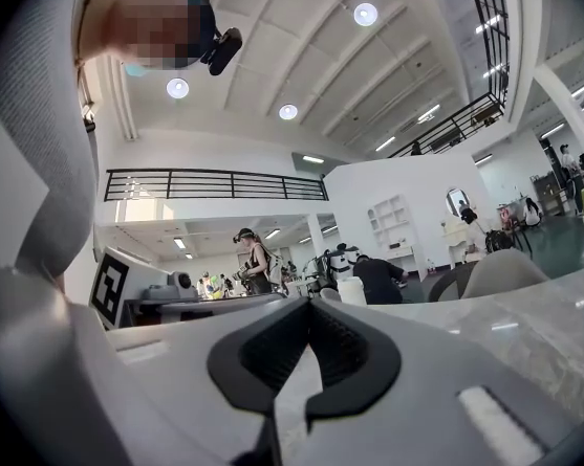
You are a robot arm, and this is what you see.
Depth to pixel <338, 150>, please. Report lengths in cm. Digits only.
647.6

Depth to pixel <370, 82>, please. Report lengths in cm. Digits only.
368.5

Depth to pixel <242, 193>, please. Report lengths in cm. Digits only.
400.0

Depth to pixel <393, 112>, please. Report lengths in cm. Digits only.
485.2

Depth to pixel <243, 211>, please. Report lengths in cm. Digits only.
375.7

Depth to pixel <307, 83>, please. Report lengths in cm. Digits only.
386.6

